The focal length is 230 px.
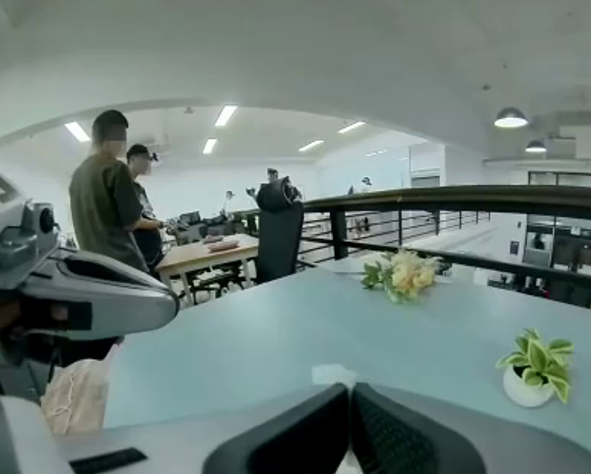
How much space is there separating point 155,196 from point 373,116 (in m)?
4.955

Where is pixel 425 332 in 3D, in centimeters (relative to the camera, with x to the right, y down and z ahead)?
(21.8, 16.2, 32.8)

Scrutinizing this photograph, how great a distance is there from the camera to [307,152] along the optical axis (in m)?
6.052

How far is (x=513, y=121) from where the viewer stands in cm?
236.9

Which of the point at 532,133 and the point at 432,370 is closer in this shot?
the point at 432,370

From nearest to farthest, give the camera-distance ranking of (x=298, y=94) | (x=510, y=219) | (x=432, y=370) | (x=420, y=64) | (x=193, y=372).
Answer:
(x=432, y=370) → (x=193, y=372) → (x=298, y=94) → (x=420, y=64) → (x=510, y=219)

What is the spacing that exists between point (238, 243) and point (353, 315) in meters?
1.578

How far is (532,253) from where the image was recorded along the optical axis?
4.208 metres

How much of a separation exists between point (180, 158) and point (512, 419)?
20.908 feet

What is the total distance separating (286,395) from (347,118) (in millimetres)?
3483

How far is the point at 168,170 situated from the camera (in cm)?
536.9

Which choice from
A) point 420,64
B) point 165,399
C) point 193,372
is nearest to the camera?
point 165,399

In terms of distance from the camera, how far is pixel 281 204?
1275mm

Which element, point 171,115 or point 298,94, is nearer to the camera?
point 298,94

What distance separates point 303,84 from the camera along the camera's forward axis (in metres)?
2.549

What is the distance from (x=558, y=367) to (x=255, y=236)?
2.398m

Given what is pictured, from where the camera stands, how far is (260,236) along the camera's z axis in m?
1.516

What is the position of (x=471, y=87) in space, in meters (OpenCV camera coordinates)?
(3.032, -2.978, 3.219)

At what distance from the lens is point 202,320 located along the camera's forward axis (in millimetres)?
547

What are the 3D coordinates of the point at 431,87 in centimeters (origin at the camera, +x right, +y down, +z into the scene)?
(219.0, -273.6, 331.9)

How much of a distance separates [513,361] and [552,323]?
0.233 m

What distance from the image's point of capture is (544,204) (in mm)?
354

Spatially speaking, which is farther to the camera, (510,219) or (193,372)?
(510,219)
